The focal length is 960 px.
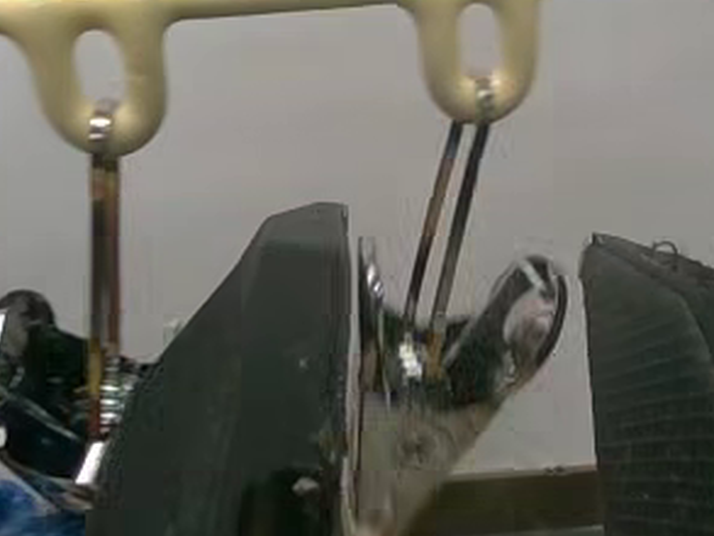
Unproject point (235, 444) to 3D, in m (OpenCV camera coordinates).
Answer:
(-0.008, 0.012, 0.065)

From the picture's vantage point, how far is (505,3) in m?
0.096

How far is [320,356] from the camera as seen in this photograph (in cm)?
7.3

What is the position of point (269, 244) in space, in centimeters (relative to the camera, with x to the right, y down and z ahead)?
(-0.8, -0.2, 8.9)

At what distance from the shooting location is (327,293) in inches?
3.21

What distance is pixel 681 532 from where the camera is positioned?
0.072 meters

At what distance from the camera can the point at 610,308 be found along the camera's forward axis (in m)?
0.093

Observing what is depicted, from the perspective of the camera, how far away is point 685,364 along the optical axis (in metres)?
0.076

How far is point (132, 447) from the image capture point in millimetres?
68

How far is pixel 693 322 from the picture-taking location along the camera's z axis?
3.05 inches

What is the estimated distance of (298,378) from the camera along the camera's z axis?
71mm
